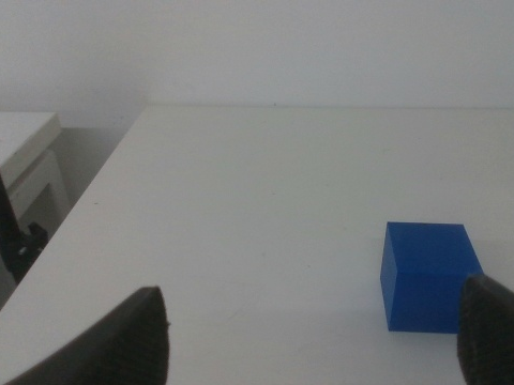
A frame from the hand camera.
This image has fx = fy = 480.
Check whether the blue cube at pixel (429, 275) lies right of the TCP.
yes
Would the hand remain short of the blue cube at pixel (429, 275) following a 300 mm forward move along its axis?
no
